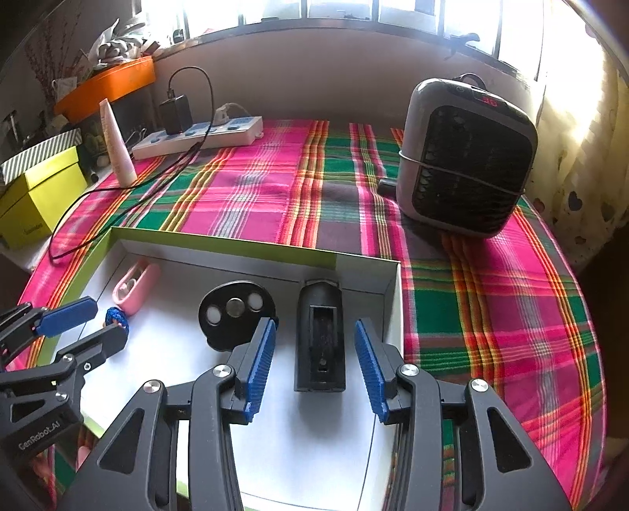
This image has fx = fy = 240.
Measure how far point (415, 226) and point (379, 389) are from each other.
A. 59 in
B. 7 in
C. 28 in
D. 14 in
B

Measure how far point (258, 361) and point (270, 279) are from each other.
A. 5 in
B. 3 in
B

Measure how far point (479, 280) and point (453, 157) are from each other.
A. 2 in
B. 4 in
B

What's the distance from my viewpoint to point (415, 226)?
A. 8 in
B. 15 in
A

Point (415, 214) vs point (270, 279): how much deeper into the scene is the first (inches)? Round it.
1 in

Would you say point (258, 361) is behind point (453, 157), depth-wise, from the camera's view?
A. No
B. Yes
A

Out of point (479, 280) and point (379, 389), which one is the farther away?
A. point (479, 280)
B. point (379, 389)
A

